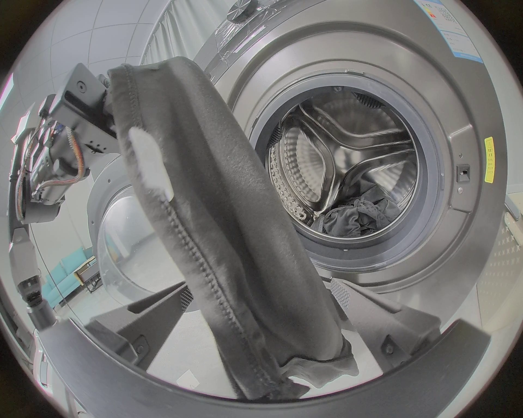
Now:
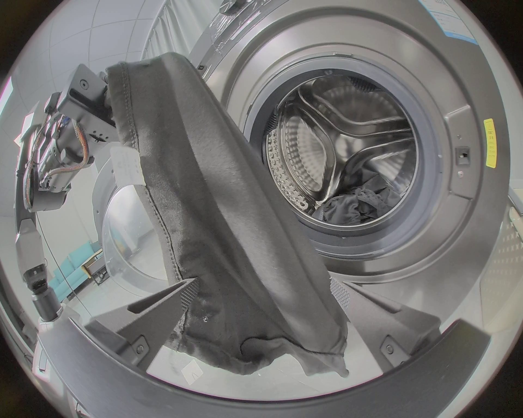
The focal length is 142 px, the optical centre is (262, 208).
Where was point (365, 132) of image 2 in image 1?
[364, 144]
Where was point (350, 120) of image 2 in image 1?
[349, 132]
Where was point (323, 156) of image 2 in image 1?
[322, 167]
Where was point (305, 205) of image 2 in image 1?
[303, 216]
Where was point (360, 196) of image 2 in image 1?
[359, 207]
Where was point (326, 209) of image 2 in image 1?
[326, 220]
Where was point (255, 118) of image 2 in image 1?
[261, 131]
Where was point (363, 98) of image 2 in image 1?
[361, 110]
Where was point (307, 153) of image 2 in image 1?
[306, 164]
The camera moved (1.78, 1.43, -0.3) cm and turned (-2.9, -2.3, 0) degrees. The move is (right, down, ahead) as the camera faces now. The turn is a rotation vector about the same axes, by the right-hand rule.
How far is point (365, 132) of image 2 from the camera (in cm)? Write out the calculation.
Match in image 1: (364, 144)
Lens distortion: too large to triangulate
Depth ≈ 32.1 cm
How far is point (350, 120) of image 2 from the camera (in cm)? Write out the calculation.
Match in image 1: (349, 132)
Lens distortion: too large to triangulate
Depth ≈ 33.1 cm
